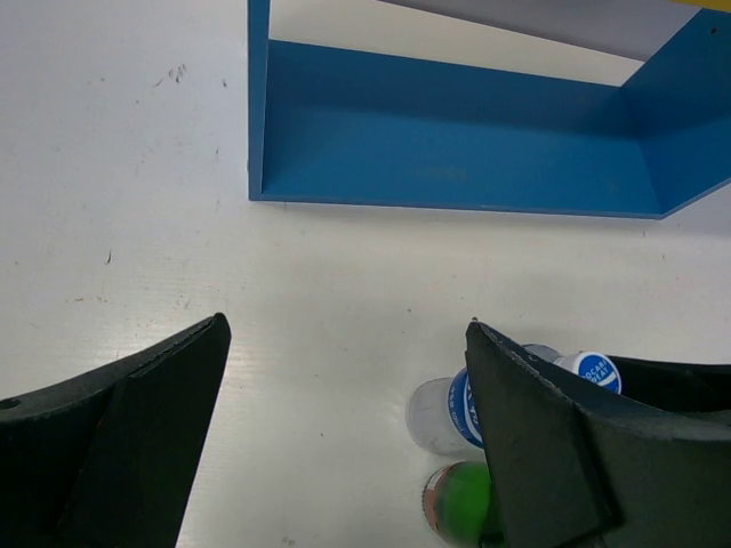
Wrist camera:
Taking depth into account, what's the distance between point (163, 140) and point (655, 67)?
23.3 in.

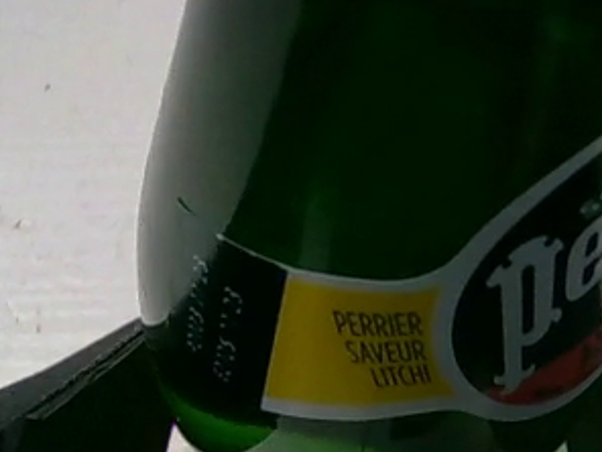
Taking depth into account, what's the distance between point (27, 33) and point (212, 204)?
6.2 in.

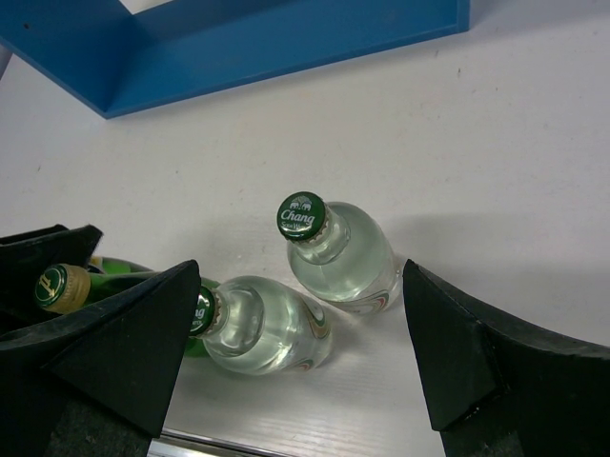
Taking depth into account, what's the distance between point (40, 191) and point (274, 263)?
16.5 in.

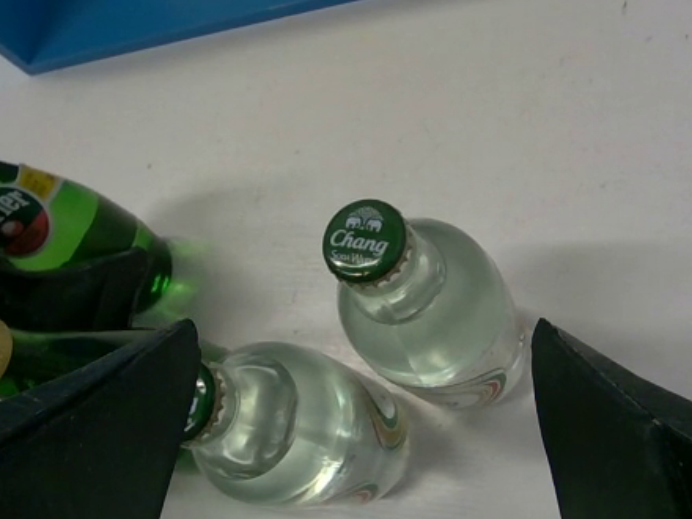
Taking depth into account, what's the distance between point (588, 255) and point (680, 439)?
10.4 in.

